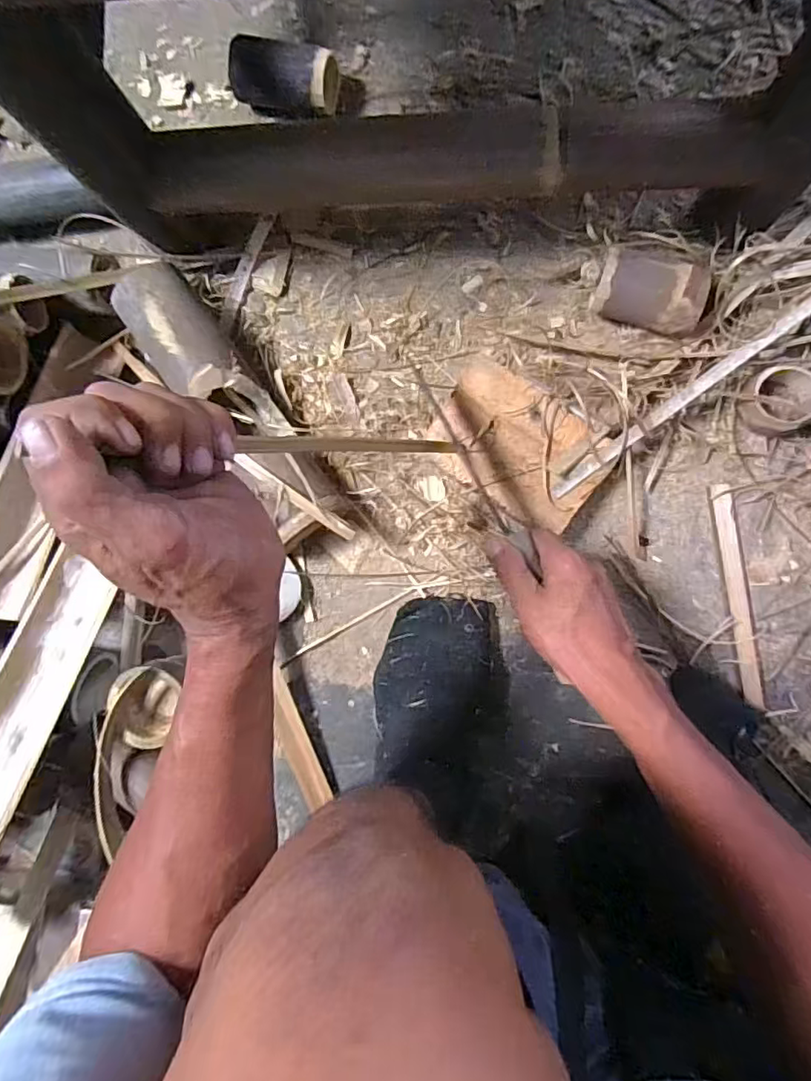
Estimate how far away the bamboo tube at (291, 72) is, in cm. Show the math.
Edges: (228, 77), (341, 77)
Real span ≈ 12.0 cm
Span in pixels = 341 - 228 = 113 px
Focal length ≈ 570 px
Depth = focal length · real span / span in pixels = 570 · 12.0 / 113 = 60.5 cm
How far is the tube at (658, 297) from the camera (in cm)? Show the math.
Edges: (599, 275), (706, 305)
Real span ≈ 10.7 cm
Span in pixels = √((706 - 599)² + (305 - 275)²) = 111 px
Depth = focal length · real span / span in pixels = 570 · 10.7 / 111 = 54.9 cm
